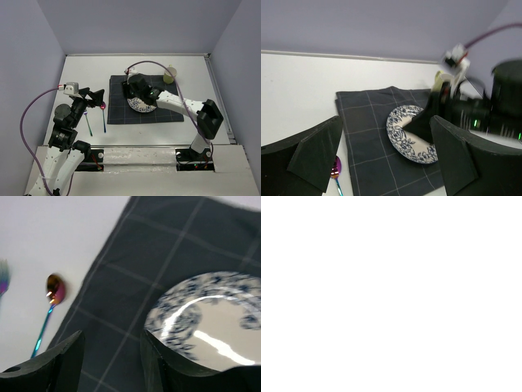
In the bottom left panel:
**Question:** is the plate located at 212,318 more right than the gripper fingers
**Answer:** Yes.

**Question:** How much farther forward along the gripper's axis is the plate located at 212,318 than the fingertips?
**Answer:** 8.2cm.

